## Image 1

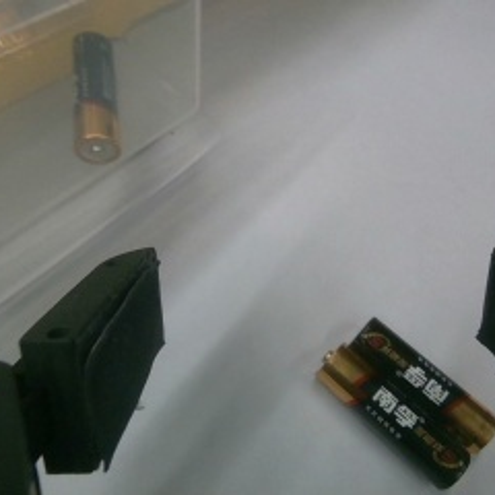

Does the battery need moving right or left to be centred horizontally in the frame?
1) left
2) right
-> 2)
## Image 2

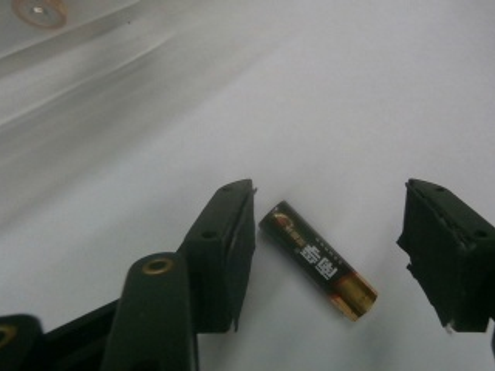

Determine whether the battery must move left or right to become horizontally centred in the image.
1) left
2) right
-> 1)
